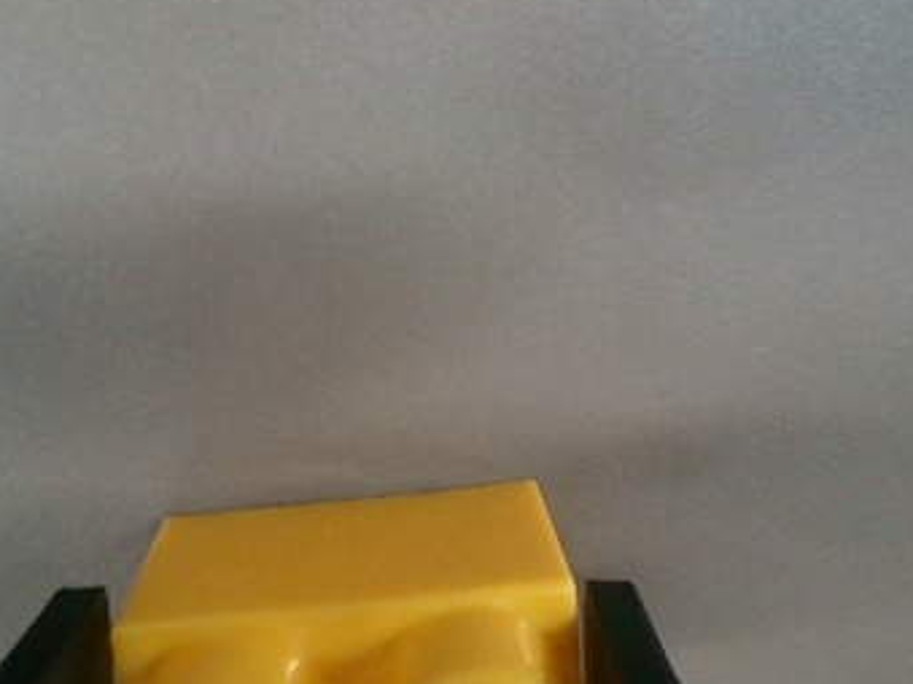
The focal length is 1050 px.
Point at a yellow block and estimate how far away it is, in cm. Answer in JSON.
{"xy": [327, 661], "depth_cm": 13.6}
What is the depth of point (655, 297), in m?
0.17
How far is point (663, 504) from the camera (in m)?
0.17
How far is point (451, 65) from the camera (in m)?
0.16
